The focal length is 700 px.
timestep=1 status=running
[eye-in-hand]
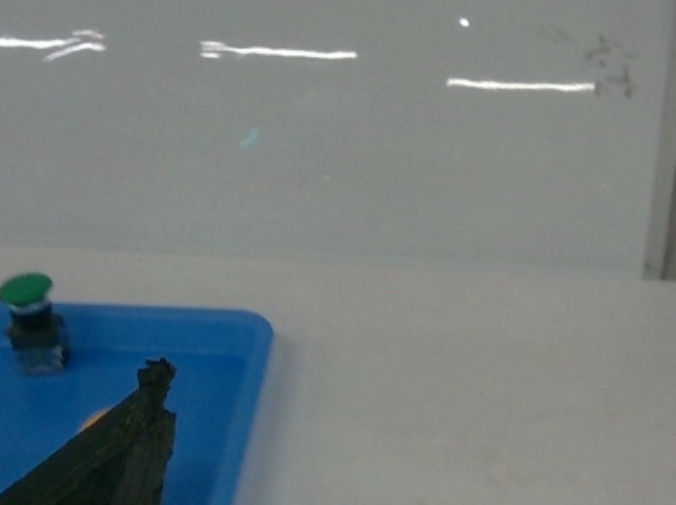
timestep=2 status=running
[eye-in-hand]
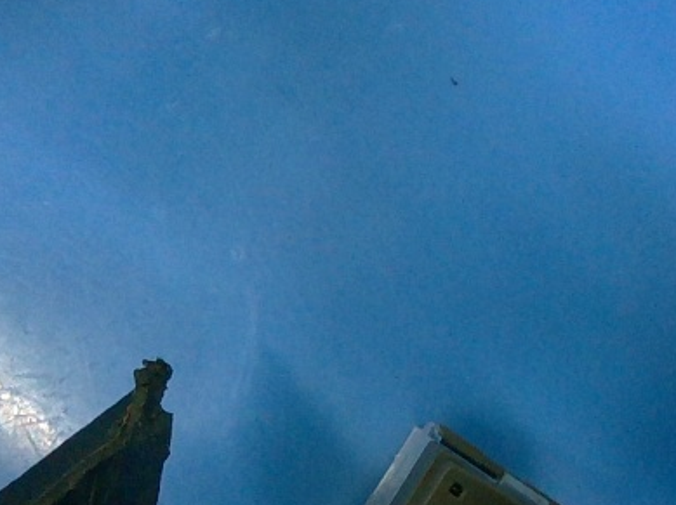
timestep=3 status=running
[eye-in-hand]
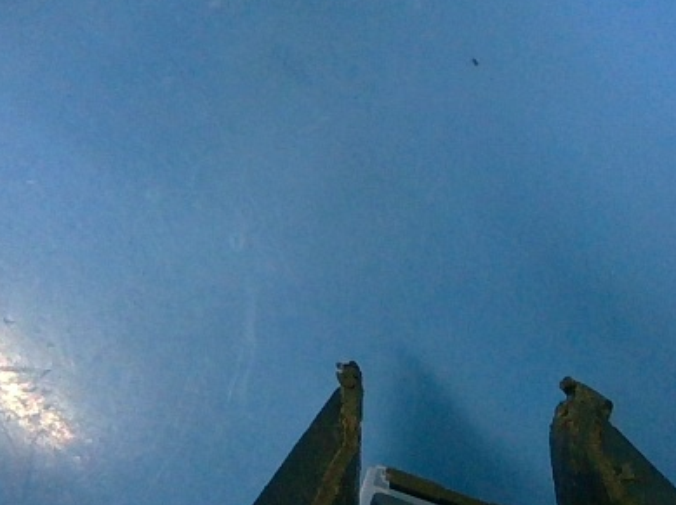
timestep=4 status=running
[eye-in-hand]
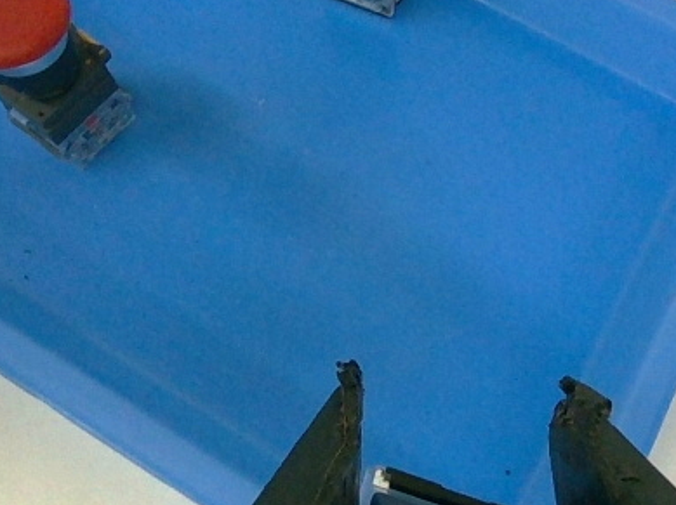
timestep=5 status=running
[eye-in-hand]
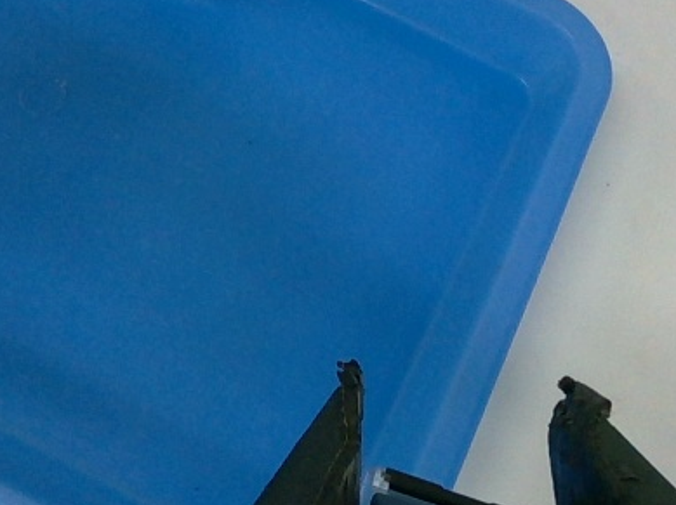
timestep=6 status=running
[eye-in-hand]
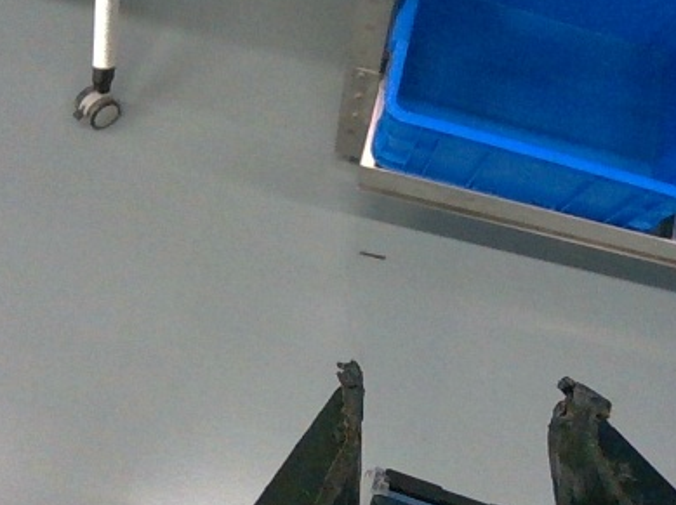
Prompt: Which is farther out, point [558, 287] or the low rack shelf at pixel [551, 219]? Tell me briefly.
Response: Probably point [558, 287].

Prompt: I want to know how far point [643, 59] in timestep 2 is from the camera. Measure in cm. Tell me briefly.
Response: 13.8 centimeters.

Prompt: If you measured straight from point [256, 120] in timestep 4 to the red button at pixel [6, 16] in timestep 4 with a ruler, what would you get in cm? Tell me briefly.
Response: About 9.9 centimeters, straight-line.

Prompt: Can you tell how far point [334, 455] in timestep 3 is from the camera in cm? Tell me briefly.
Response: 8.0 centimeters from the camera.

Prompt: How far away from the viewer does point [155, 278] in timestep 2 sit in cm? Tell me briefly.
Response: Roughly 13.0 centimeters from the viewpoint.

